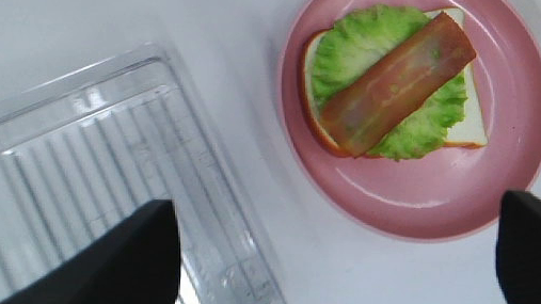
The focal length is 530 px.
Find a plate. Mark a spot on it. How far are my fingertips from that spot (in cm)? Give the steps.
Where the fingertips would meet: at (335, 232), depth ≈ 12.1 cm
Plate: at (445, 194), depth ≈ 39.8 cm
Forward = object depth − fingertip depth = 39.8 − 12.1 = 27.7 cm
Right of the fingertips ≈ 8.3 cm
Down from the fingertips ≈ 4.4 cm
Distance = √(forward² + right² + down²) = √(27.7² + 8.3² + 4.4²) = 29.2 cm
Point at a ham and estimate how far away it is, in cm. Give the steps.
Location: (397, 84)
Edges: (333, 139), (460, 28)
Apparent size = √((460 − 333)² + (139 − 28)²) = 169 px
Real size ≈ 12.5 cm
Distance from the camera = focal length × real size / apparent size = 530 × 12.5 / 169 = 39.2 cm
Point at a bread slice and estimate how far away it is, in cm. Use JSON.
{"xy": [468, 133], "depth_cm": 39.1}
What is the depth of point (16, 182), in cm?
34.8
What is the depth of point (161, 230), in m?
0.11
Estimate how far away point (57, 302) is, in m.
0.08
